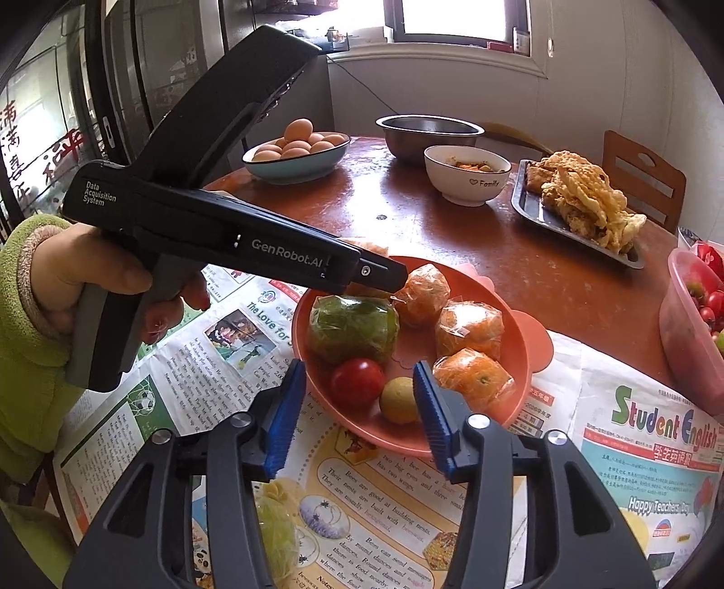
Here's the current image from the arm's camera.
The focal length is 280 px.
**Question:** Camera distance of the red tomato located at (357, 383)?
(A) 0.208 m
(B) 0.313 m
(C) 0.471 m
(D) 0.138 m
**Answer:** (D) 0.138 m

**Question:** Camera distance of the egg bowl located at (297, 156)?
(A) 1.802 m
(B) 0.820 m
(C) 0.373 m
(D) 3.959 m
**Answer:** (C) 0.373 m

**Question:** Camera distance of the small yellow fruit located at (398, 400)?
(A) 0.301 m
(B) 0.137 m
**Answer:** (B) 0.137 m

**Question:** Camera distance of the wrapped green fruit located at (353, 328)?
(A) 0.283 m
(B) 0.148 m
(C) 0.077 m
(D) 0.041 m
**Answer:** (B) 0.148 m

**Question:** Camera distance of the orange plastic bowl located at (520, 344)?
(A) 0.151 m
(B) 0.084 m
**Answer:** (A) 0.151 m

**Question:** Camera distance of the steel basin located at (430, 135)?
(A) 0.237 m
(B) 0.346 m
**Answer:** (B) 0.346 m

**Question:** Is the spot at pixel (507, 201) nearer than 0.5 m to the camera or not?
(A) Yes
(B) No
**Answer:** (A) Yes

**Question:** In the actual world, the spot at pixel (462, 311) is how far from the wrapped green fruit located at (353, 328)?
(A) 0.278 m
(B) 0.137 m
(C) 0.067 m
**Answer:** (C) 0.067 m

